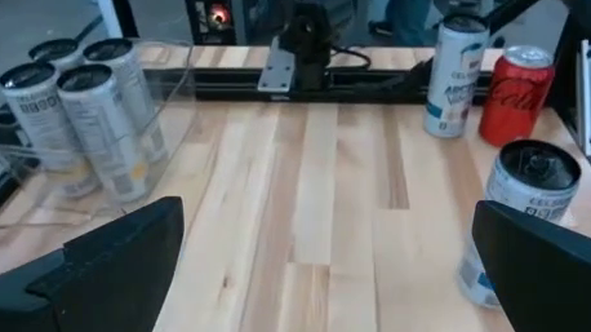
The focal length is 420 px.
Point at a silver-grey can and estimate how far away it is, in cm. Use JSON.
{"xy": [89, 91], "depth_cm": 40.6}
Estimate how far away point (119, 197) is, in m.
0.487
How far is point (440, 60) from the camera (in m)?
0.516
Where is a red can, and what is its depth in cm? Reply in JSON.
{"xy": [523, 74], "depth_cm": 49.2}
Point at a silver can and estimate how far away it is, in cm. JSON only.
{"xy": [465, 31], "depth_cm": 48.6}
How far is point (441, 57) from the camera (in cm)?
51.3
